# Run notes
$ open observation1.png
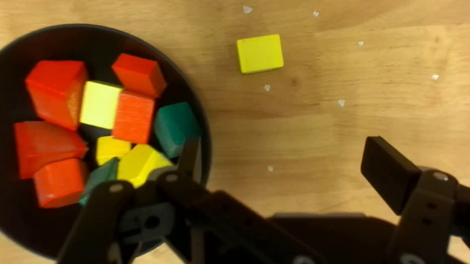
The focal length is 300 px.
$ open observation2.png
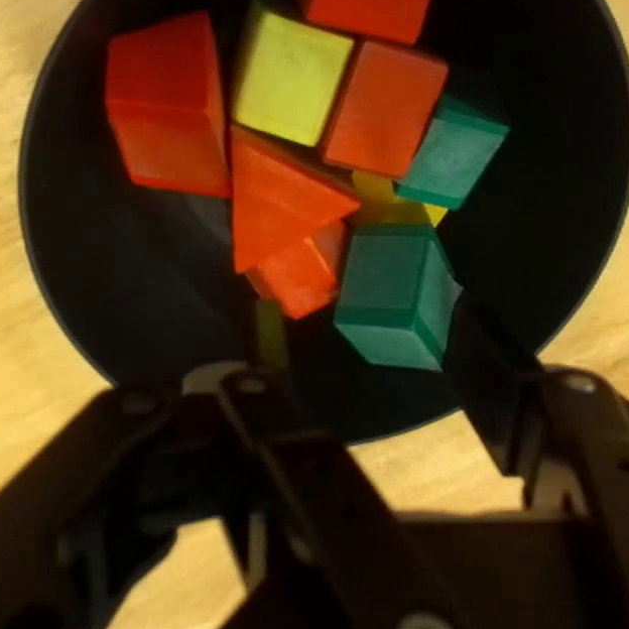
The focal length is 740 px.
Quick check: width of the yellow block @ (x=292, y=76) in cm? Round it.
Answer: 3
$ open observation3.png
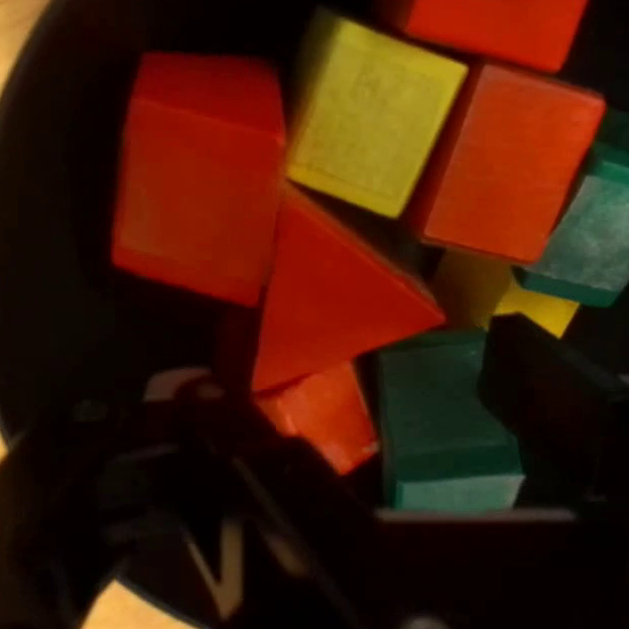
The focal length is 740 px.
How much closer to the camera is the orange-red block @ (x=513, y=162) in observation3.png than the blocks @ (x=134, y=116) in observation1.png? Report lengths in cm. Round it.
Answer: 9
